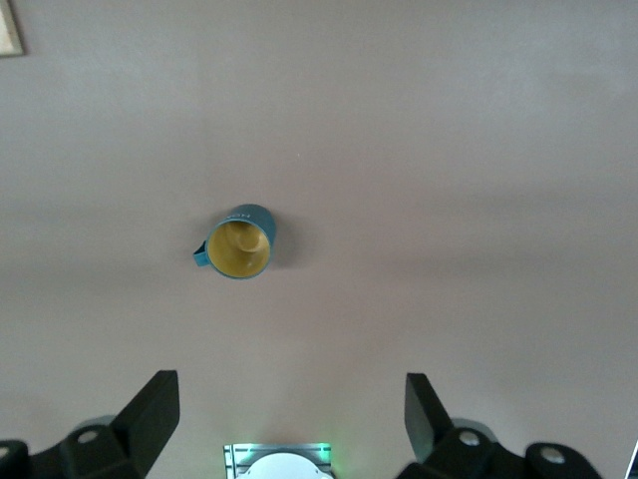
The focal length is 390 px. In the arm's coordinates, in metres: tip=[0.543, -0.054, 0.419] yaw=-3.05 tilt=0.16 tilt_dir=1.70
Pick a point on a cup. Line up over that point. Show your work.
Cup: pixel (239, 255)
Spot straight below the gripper: (308, 203)
Gap right in the picture ~ -0.103 m
Gap up in the picture ~ -0.073 m
Picture right, in the arm's axes = (cos(yaw), sin(yaw)) = (cos(-3.05), sin(-3.05)) = (-0.996, -0.091)
Picture up, in the arm's axes = (-sin(yaw), cos(yaw)) = (0.091, -0.996)
Move = gap right * picture right + gap up * picture up = -0.103 * (-0.996, -0.091) + (-0.073) * (0.091, -0.996) = (0.096, 0.082) m
Goal = tip + move = (0.543, -0.054) + (0.096, 0.082) = (0.639, 0.028) m
Distance to move = sqrt(0.096**2 + 0.082**2) = 0.126 m
Lined up already (within 0.02 m)? 0.126 >= 0.02, so no
